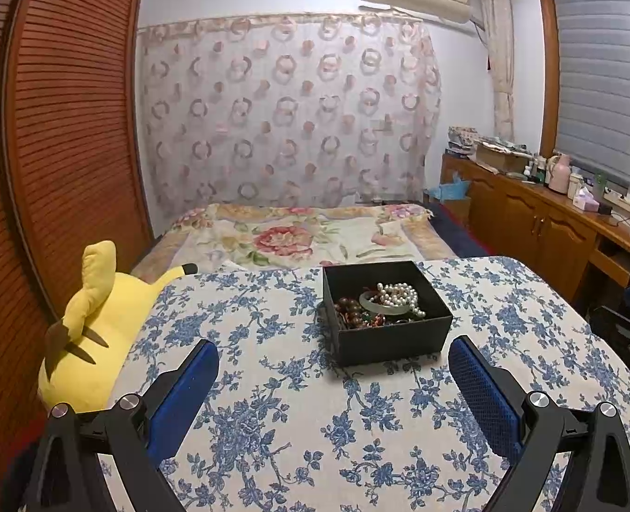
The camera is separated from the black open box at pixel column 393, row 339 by 28.3 cm.
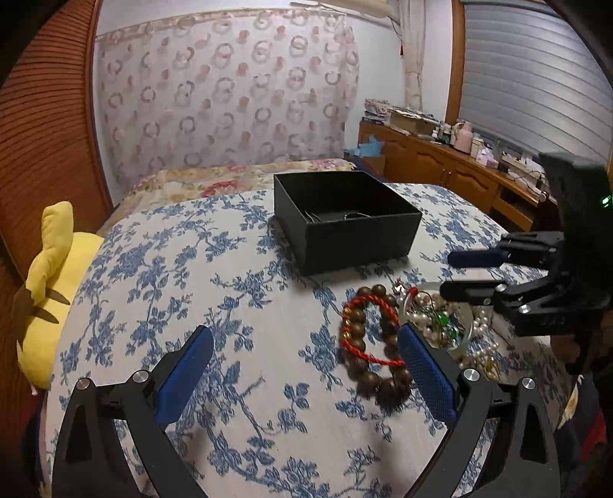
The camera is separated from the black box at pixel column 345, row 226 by 19.8 cm.
